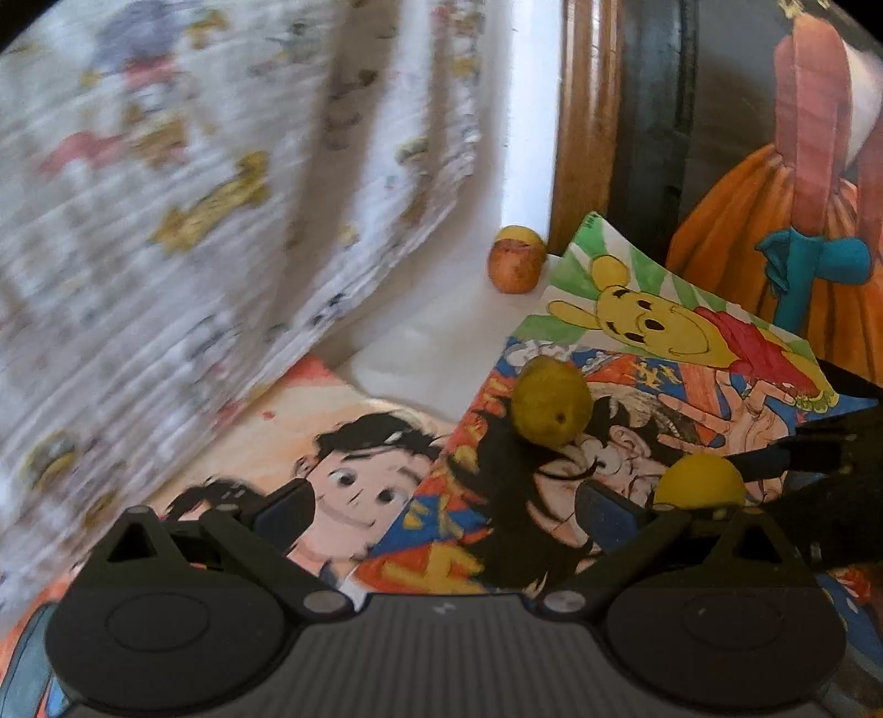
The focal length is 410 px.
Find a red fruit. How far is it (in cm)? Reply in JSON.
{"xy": [516, 268], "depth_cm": 43.2}
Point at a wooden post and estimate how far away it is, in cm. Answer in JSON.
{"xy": [580, 122], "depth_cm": 40.9}
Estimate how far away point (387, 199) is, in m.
0.278
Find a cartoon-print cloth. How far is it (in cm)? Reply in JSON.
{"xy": [221, 194], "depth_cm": 16.0}
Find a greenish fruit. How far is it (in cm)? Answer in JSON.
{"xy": [552, 401], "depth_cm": 24.3}
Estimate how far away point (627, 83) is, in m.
0.500
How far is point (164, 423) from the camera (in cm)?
17.6
